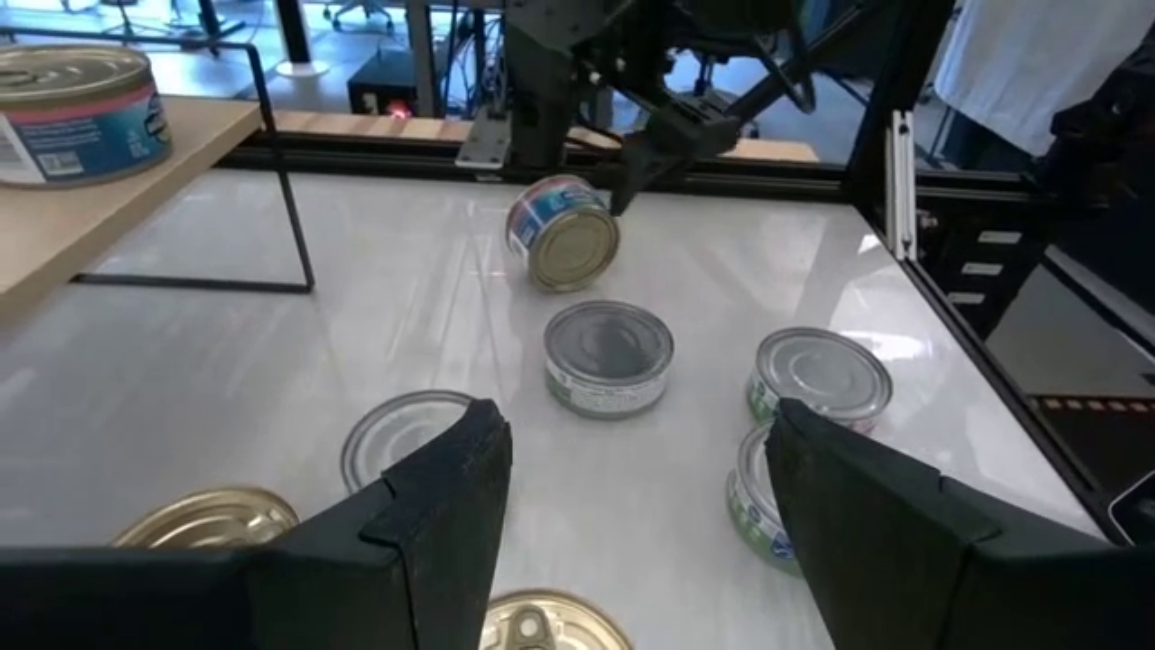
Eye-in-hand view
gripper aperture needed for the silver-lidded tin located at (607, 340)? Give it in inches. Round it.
3 in
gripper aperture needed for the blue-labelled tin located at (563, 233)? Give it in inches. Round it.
3 in
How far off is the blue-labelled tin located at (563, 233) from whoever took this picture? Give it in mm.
441 mm
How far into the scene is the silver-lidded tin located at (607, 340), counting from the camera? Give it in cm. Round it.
39 cm
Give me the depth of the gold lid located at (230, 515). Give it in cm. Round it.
26 cm
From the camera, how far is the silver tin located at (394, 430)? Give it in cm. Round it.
32 cm
